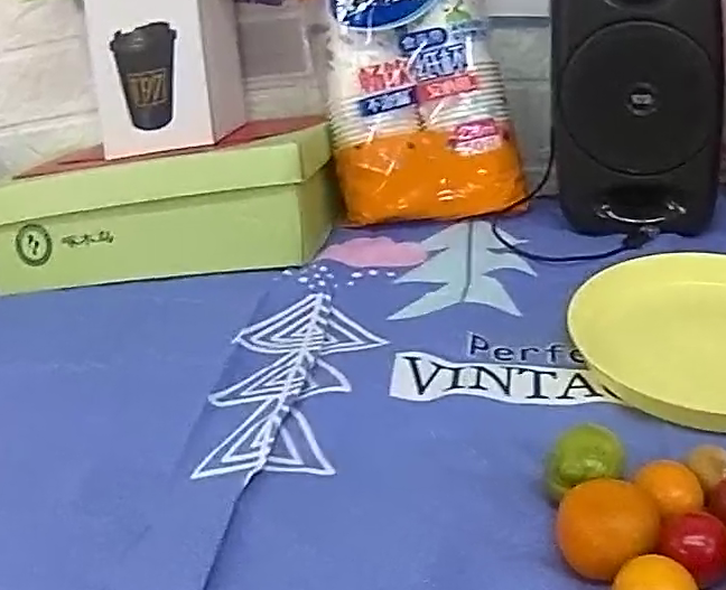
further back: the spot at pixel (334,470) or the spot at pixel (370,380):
the spot at pixel (370,380)
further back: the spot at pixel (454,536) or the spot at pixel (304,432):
the spot at pixel (304,432)
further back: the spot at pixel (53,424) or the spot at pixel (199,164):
the spot at pixel (199,164)
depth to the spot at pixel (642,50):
57 cm
